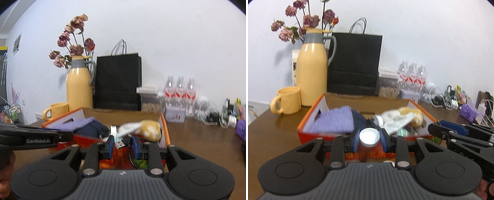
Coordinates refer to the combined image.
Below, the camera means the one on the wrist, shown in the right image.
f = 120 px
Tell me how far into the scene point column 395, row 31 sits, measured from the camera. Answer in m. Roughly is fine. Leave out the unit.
0.58
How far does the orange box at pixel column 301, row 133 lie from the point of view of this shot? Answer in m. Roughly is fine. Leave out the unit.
0.17
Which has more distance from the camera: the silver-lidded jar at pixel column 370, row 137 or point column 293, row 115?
point column 293, row 115
